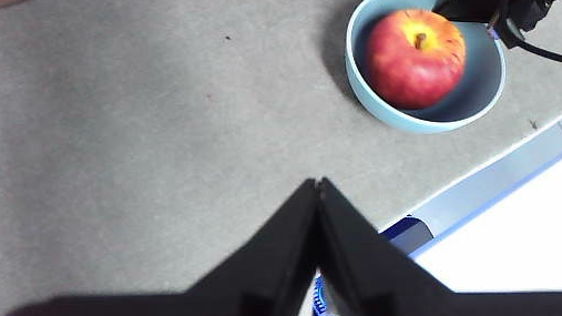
- Forward distance along the gripper's axis, fingertips to the apple? Roughly is fine.
- ~242 mm.
- Forward distance along the gripper's axis, fingertips to the blue bowl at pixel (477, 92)? Roughly is fine.
- ~252 mm.
- Which way is the blue bowl from the fingertips, left or right, and how far? Roughly is fine.
- Right: 120 mm.
- How far must the arm move sideways so the gripper is aligned with the apple? Roughly is fine.
- Right: 69 mm.
